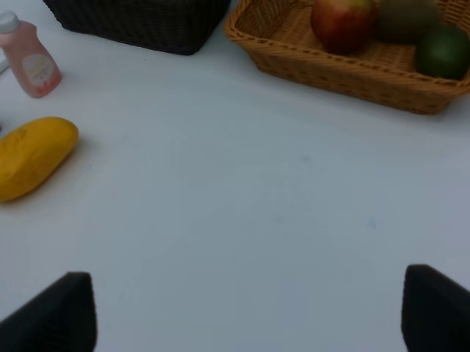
1. If I wanted my jaws lined up with the yellow mango, how far would I slide sideways?
[A] left by 0.21 m [B] right by 0.21 m
A
2. How far forward, along the gripper's axis, is the yellow mango from the tips of the jaws?
[A] 0.15 m [B] 0.70 m [C] 0.33 m [D] 1.48 m
C
